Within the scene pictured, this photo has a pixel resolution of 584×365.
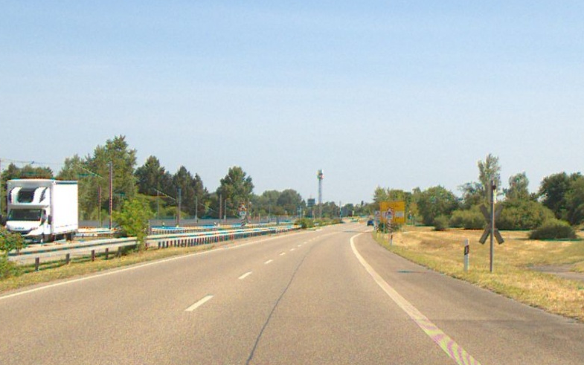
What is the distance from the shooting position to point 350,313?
1765 centimetres

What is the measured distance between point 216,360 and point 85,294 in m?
9.96

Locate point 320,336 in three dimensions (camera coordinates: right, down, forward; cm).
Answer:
(34, 176, 1435)

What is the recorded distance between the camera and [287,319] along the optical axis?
645 inches

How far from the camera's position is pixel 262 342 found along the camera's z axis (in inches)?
532

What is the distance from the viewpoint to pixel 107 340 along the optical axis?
13563mm

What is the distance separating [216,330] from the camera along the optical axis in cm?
1476

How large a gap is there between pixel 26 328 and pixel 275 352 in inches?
152

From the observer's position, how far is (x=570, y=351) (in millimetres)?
12881

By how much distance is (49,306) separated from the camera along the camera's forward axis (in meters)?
18.3

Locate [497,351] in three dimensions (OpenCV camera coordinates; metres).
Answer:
(2.19, 1.73, 12.77)

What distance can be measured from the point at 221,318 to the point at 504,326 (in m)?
3.83

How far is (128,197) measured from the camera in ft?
170

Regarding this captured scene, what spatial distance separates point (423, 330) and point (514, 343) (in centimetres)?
176

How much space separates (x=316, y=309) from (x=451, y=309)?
82.7 inches

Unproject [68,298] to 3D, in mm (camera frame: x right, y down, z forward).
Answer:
(-3767, 1865, 20267)

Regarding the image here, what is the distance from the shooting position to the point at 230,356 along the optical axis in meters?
12.3
